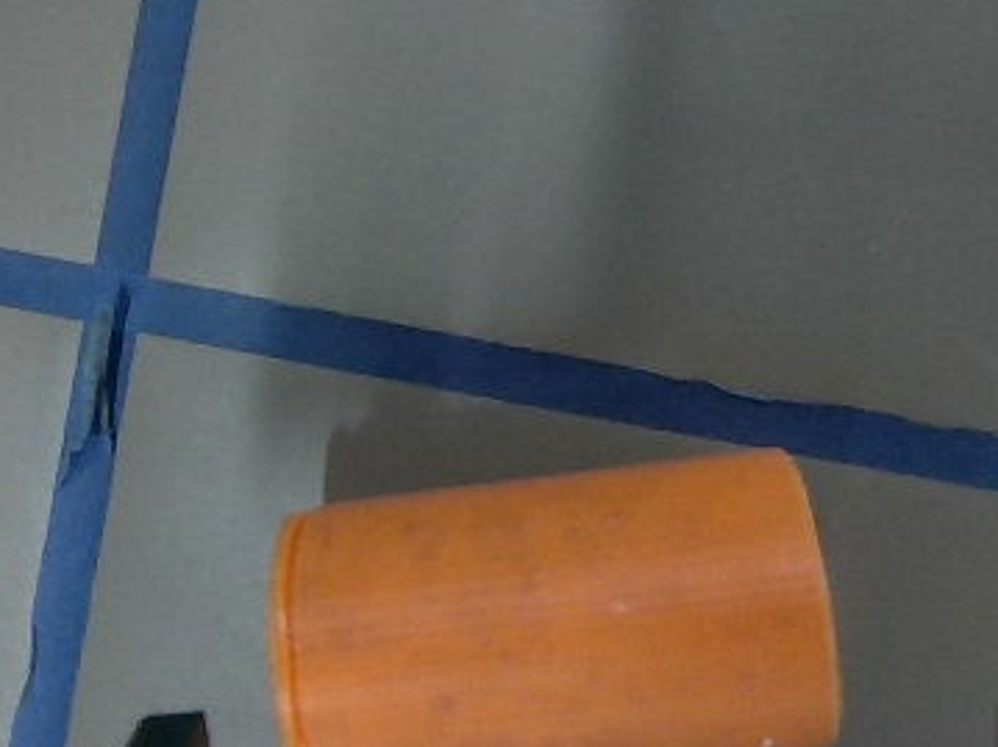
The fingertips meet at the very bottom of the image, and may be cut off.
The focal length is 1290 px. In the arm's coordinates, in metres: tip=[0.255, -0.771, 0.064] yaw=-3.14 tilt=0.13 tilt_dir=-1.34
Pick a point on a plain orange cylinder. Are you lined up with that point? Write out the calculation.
Plain orange cylinder: at (549, 628)
Where the gripper would land: (588, 686)
Gap right in the picture ≈ -0.005 m
Gap up in the picture ≈ 0.008 m
Picture right, in the arm's axes = (cos(yaw), sin(yaw)) = (cos(-3.14), sin(-3.14)) = (-1.000, -0.002)
Picture up, in the arm's axes = (-sin(yaw), cos(yaw)) = (0.002, -1.000)
Move = gap right × picture right + gap up × picture up = -0.005 × (-1.000, -0.002) + 0.008 × (0.002, -1.000) = (0.005, -0.008) m
Goal = tip + move = (0.255, -0.771) + (0.005, -0.008) = (0.260, -0.779) m
Distance to move = √(0.005² + (-0.008)²) = 0.009 m
Lined up (within 0.02 m)? 0.009 < 0.02, so yes
